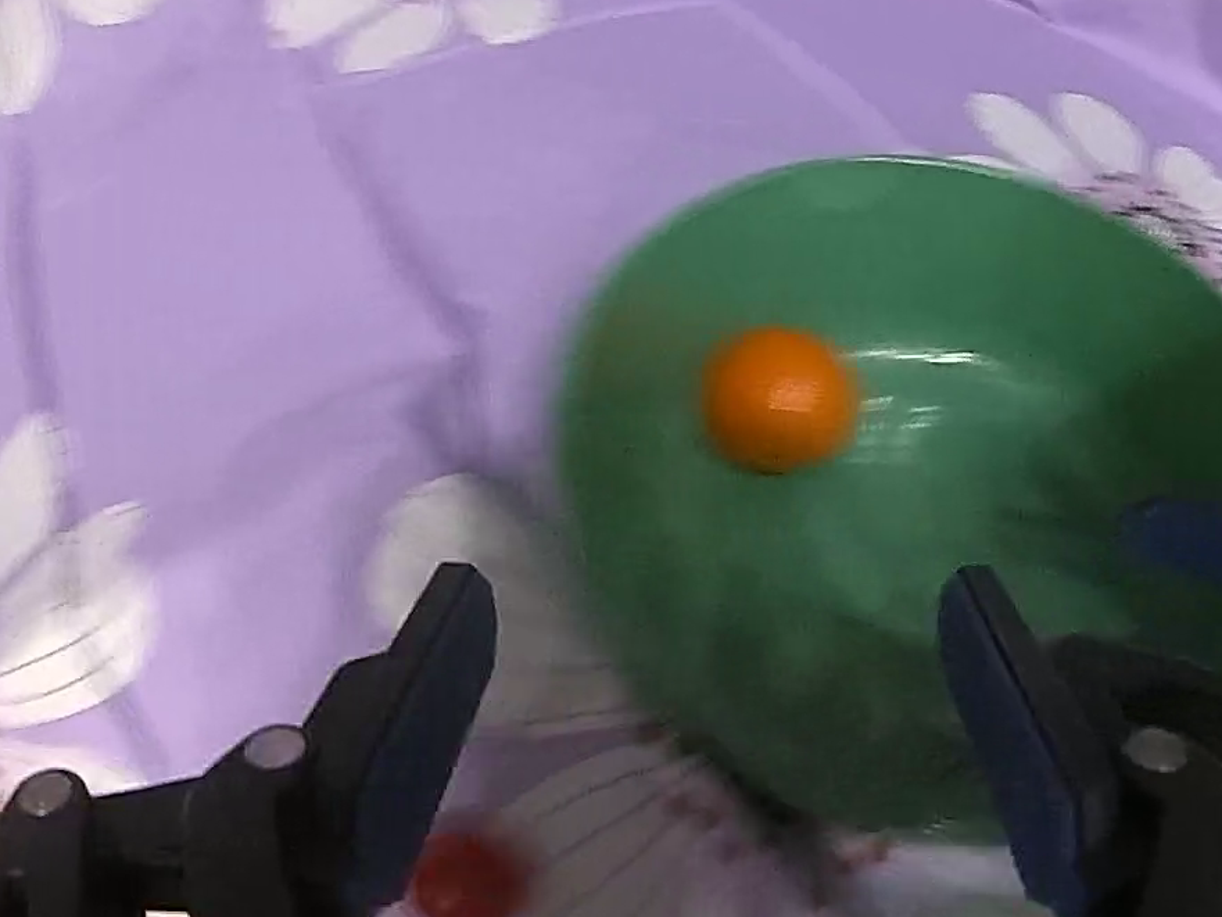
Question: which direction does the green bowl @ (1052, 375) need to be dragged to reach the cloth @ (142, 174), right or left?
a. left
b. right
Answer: a. left

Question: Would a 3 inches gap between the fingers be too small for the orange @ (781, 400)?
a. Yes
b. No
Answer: b. No

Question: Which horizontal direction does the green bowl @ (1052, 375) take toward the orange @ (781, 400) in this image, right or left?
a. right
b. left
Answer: b. left

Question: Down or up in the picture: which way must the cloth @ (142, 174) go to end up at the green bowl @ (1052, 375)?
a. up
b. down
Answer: b. down

